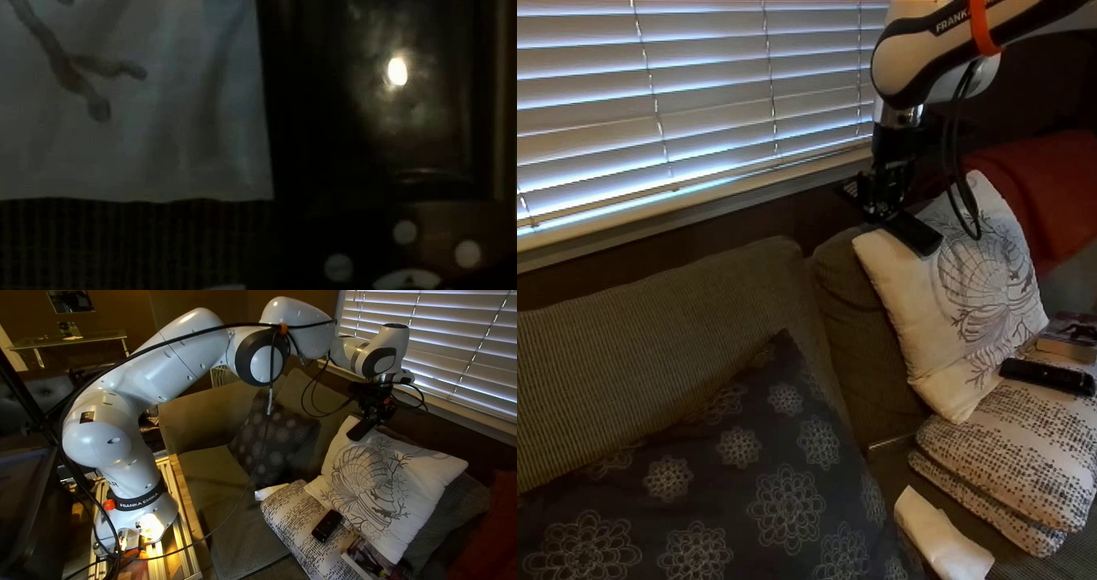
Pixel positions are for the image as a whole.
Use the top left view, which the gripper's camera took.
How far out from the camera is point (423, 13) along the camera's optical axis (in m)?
0.13

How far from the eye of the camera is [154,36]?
164mm

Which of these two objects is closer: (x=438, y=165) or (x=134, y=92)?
(x=438, y=165)

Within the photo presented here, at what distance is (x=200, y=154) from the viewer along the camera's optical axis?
6.89 inches

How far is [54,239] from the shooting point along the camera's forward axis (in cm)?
22.6

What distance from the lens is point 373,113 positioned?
0.449 ft

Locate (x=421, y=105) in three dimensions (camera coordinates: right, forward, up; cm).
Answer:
(3.5, 13.7, 0.8)

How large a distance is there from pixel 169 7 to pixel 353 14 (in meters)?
0.05

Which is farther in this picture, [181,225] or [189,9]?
[181,225]

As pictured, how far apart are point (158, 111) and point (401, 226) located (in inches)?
2.75

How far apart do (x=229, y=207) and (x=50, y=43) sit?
9.3 cm

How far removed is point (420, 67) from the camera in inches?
5.30

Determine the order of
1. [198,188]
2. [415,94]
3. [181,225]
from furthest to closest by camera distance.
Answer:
1. [181,225]
2. [198,188]
3. [415,94]

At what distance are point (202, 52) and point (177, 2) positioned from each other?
0.045ft

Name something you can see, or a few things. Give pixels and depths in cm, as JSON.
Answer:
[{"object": "slim black remote control", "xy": [393, 129], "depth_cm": 13.8}]

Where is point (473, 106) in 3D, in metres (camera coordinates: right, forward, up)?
(0.046, 0.137, 0.008)

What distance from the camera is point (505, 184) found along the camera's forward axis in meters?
0.14

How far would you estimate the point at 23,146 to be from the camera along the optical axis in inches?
6.52
